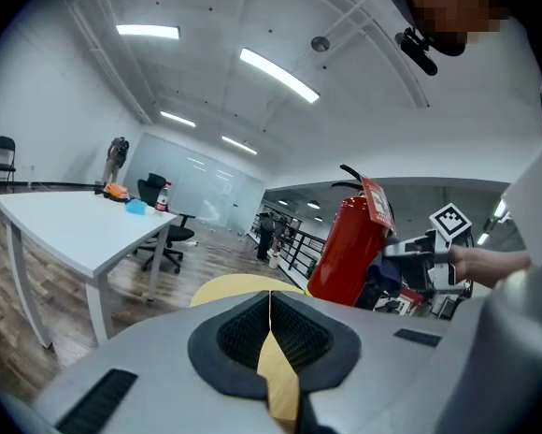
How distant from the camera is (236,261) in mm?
2658

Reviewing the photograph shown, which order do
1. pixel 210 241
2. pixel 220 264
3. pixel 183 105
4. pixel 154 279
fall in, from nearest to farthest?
pixel 154 279 → pixel 220 264 → pixel 210 241 → pixel 183 105

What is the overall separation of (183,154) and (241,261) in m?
4.686

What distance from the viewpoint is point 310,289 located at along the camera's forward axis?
31.5cm

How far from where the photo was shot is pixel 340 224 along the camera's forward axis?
1.006 ft

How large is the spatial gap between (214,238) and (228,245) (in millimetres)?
425

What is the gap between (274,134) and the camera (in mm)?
4563

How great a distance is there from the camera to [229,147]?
5.263 meters

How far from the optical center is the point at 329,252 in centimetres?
30.8

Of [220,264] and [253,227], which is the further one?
[253,227]

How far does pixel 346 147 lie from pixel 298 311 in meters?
3.402

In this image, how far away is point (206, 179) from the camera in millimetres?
5067

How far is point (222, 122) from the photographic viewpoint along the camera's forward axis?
4468 millimetres

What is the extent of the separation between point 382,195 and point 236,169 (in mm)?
5760

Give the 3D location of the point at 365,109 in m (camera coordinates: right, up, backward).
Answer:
(1.892, 2.160, -2.135)

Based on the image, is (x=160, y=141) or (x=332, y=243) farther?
(x=160, y=141)

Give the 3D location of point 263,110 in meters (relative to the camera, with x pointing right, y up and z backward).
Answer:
(-0.196, 3.085, -3.565)

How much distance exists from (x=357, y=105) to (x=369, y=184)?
3214 millimetres

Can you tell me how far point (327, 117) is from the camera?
2.892 metres

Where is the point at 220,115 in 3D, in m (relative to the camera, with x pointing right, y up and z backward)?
(-1.740, 3.518, -4.141)

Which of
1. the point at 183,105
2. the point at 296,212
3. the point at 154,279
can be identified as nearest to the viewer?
the point at 154,279

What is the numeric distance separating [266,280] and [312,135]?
173.95 inches

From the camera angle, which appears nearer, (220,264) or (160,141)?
(220,264)
